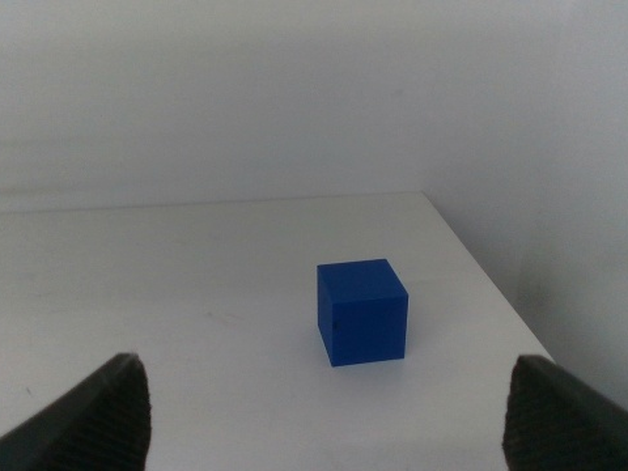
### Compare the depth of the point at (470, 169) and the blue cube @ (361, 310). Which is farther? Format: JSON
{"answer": "point at (470, 169)"}

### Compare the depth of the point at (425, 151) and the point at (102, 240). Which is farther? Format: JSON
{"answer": "point at (425, 151)"}

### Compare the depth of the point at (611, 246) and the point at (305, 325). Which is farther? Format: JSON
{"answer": "point at (611, 246)"}

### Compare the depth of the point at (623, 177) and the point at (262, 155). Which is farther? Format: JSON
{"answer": "point at (262, 155)"}

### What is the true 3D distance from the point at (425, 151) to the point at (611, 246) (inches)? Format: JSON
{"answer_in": 8.4}

